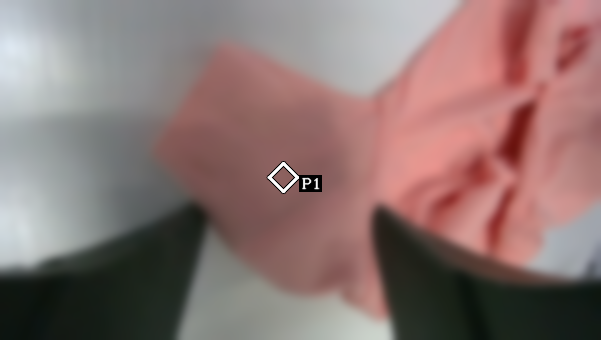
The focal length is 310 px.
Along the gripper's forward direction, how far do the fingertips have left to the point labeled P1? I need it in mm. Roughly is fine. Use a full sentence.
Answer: The remaining forward travel before the fingers are even with the point labeled P1 is 16 mm.
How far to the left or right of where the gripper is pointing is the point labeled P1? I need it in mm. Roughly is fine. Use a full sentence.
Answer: In the left-right direction, the point labeled P1 is displaced from the claw by 2 mm left.
